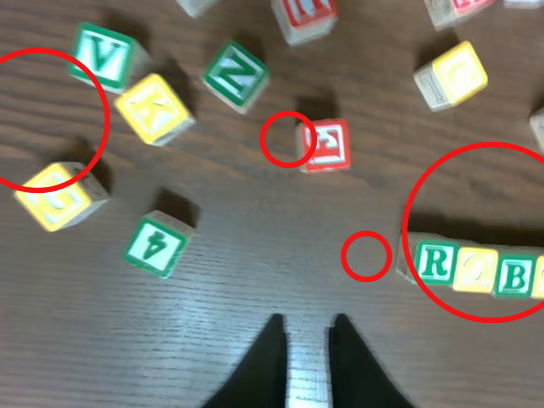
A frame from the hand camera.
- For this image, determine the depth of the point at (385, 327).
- 27.3cm.
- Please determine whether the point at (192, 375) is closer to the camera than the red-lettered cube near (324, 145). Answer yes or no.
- No.
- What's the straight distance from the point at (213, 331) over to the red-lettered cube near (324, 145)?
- 15.3cm.
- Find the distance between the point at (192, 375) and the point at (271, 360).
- 22.9cm.
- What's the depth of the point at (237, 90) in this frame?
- 22.1cm.
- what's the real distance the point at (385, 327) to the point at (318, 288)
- 6.2cm.
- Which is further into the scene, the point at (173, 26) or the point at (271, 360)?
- The point at (173, 26).
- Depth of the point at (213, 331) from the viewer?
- 26.7cm.
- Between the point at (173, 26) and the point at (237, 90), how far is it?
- 7.0cm.
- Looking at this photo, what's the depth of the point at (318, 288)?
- 26.8cm.
